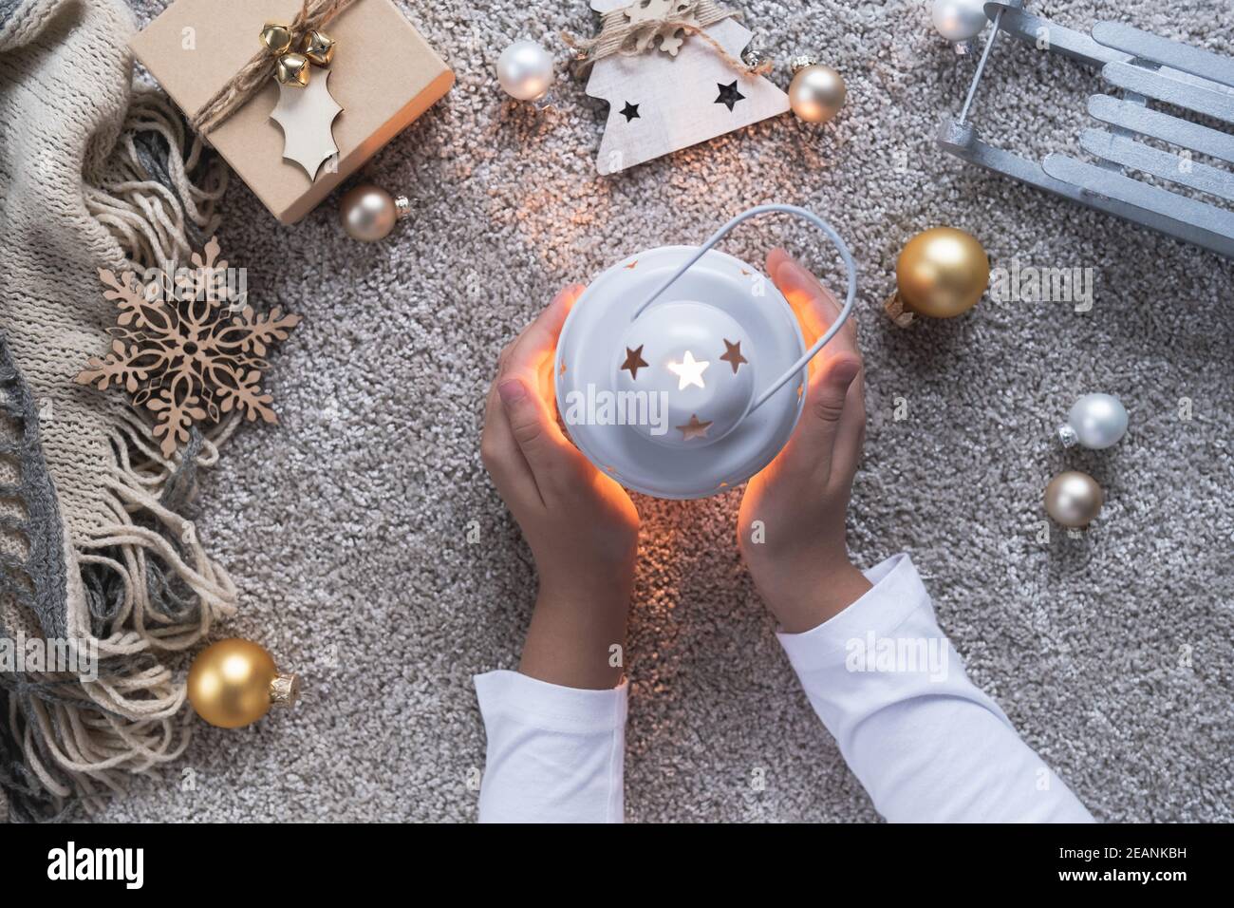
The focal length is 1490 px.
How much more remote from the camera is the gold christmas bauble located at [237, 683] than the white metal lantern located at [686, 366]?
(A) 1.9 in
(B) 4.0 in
B

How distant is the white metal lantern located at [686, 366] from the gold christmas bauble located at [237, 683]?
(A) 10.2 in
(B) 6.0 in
A

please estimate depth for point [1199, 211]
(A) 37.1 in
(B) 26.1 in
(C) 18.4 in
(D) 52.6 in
B

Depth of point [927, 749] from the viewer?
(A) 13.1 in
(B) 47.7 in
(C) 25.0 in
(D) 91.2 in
C

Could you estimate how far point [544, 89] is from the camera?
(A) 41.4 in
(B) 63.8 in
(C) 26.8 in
C

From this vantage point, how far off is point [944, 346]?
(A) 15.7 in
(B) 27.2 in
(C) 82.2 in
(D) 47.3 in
B

